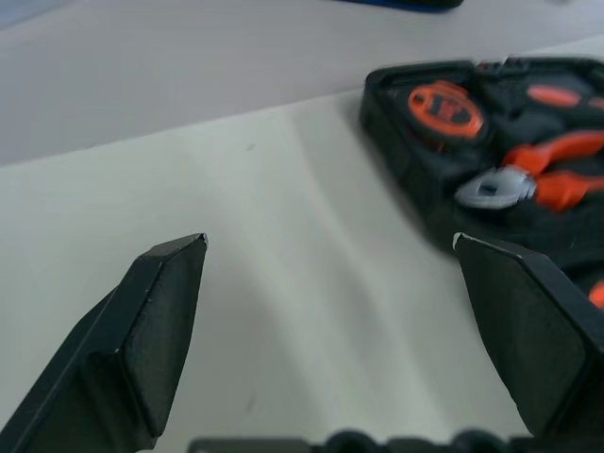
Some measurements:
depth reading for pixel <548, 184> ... 18.7cm.
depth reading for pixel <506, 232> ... 17.1cm.
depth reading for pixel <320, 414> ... 13.4cm.
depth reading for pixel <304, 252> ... 17.3cm.
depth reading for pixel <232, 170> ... 19.5cm.
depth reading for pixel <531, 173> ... 19.3cm.
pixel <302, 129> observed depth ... 21.8cm.
